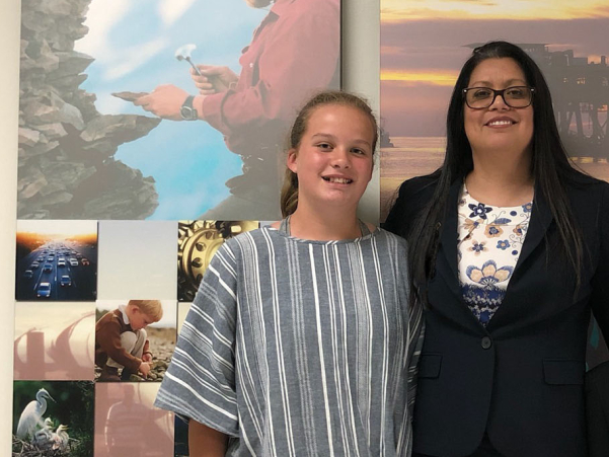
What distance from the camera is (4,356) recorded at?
7.89 ft

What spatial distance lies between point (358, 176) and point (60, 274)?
97cm

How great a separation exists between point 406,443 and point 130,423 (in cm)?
85

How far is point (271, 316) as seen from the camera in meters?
1.76

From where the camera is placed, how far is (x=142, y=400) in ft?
7.46

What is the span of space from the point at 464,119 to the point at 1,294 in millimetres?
1386

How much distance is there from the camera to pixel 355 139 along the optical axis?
180 cm

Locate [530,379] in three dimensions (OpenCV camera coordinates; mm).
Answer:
(477, 319, 1661)

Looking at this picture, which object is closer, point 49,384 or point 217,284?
point 217,284

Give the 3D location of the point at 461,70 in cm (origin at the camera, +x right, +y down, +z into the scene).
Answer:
(40, -40, 206)

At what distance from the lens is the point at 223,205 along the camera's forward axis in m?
2.28

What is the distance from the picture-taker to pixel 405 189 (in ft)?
6.67

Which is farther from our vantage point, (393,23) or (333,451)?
(393,23)

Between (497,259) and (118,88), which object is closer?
(497,259)

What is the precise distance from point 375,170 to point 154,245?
0.63m

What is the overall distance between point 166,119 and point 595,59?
1172mm

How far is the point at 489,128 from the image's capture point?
1814 millimetres

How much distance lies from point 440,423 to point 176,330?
2.82 ft

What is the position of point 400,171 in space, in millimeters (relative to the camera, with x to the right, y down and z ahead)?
(262, -152, 2185)

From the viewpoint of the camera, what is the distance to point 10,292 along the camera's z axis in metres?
2.42

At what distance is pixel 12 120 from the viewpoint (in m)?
2.47
